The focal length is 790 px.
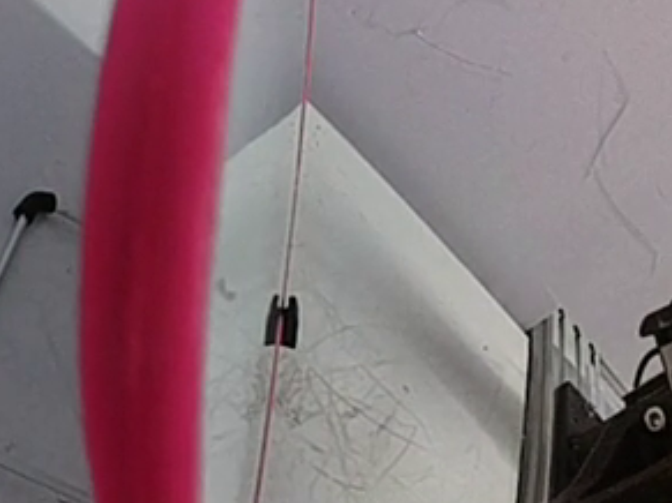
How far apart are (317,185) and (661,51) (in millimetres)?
334

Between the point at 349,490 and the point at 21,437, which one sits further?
the point at 349,490

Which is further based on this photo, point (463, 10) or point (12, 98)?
point (463, 10)

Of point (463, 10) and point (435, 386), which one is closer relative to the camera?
point (435, 386)

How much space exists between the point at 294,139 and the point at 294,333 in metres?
0.22

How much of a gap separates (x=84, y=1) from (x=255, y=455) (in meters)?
0.36

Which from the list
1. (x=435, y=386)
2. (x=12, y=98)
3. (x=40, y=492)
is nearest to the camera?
(x=40, y=492)

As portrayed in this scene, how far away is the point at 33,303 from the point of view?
34.8 centimetres

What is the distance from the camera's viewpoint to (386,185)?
728 mm

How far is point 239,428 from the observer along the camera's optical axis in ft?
1.30

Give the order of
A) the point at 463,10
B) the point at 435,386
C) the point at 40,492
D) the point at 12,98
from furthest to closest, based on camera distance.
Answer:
1. the point at 463,10
2. the point at 435,386
3. the point at 12,98
4. the point at 40,492

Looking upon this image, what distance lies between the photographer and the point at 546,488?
593 millimetres

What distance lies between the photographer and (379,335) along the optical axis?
1.852 feet

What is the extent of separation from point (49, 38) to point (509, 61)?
0.41m

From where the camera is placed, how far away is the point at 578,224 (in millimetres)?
744

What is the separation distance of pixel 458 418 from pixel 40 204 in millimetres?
346

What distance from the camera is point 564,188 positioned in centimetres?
73.2

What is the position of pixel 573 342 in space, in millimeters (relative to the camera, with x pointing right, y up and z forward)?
(247, -93, 787)

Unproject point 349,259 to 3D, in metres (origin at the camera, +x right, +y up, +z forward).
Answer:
(0.010, -0.006, 0.595)

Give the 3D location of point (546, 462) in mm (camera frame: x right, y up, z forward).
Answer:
(176, -172, 620)

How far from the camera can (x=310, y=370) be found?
0.48 meters

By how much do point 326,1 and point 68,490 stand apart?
52.8 cm

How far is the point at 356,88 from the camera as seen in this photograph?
0.73 meters
